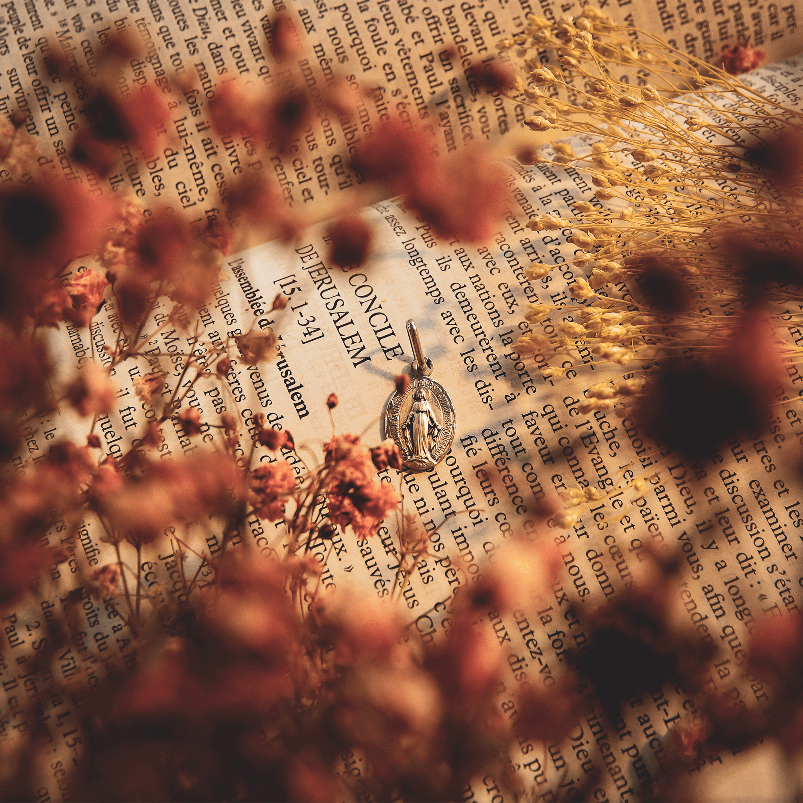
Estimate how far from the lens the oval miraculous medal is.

Approx. 0.134 m.

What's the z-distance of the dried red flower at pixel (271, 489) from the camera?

Approx. 0.126 m.

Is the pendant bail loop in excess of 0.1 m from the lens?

Yes.

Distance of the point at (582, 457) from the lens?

Approx. 0.133 m.

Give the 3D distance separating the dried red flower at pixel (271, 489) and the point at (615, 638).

Approx. 0.055 m.

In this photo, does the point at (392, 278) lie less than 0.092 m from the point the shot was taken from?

No.

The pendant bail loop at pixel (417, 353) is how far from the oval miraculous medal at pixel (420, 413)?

Approx. 0.010 m.

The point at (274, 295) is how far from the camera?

Approx. 0.145 m.

